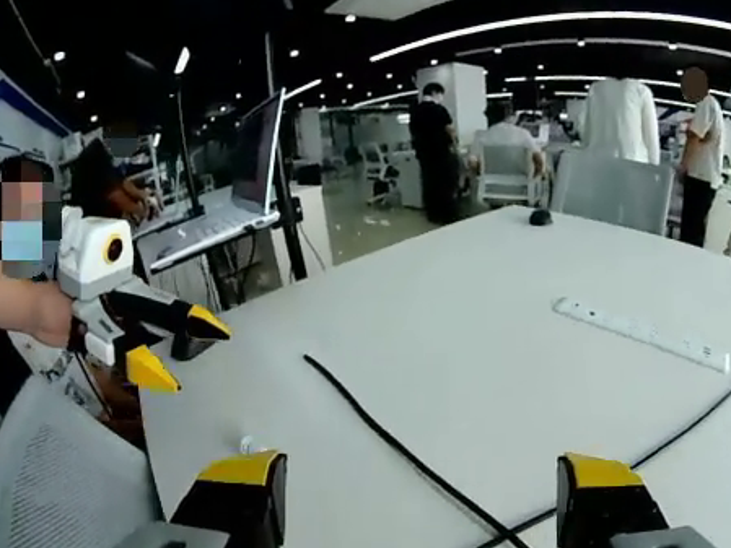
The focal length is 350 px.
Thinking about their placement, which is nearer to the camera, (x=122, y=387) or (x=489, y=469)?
(x=489, y=469)

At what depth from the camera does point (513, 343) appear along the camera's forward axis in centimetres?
42.2

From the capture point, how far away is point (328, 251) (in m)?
2.306

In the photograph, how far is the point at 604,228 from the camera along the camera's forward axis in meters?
0.824

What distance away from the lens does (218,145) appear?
187.38 inches

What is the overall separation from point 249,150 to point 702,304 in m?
0.997

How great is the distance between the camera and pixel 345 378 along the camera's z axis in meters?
0.411

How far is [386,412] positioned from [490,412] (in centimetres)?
11.1

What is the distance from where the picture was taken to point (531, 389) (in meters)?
0.337

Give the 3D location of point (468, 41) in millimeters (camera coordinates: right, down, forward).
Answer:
(1515, -3824, 4500)

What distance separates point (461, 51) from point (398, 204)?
292.9 cm

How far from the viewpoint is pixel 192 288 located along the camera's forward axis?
1.761 m

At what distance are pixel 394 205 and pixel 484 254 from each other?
4.176m

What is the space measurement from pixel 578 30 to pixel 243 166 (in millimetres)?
5240

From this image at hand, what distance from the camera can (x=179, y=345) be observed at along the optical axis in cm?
48.7

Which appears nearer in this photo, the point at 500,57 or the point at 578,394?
the point at 578,394

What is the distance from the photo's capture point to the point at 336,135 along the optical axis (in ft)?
17.689

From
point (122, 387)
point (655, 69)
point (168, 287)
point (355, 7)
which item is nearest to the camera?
point (122, 387)

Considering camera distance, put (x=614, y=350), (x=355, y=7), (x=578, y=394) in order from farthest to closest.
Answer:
(x=355, y=7)
(x=614, y=350)
(x=578, y=394)

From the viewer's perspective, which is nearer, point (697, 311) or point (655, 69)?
point (697, 311)

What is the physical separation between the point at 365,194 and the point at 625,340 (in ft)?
16.891

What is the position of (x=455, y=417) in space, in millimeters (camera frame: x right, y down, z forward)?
(90, 147, 324)

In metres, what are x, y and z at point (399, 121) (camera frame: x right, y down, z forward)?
(0.511, -2.565, 5.360)
